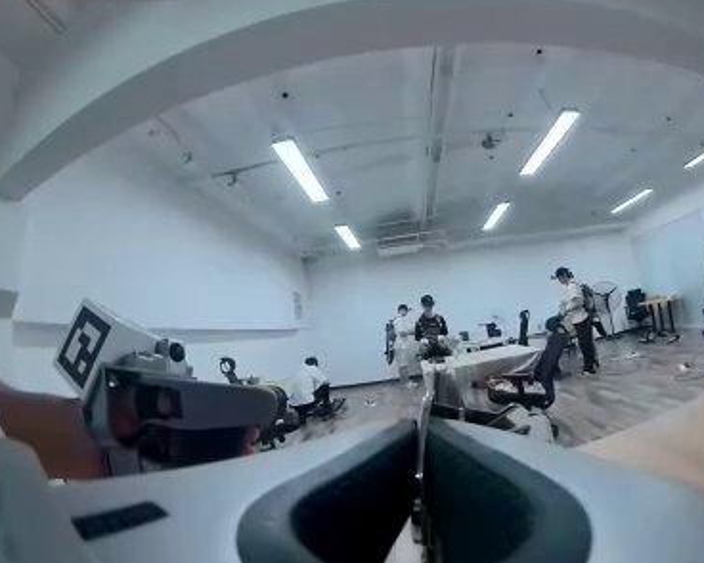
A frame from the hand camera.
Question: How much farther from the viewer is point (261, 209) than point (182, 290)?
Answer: 121 cm

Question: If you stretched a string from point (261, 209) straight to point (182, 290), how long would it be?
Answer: 174 cm

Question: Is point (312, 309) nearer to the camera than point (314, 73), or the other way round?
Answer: point (314, 73)

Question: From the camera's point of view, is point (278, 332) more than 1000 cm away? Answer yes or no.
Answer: no

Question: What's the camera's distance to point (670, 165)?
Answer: 323 cm

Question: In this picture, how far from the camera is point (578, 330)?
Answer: 316 cm

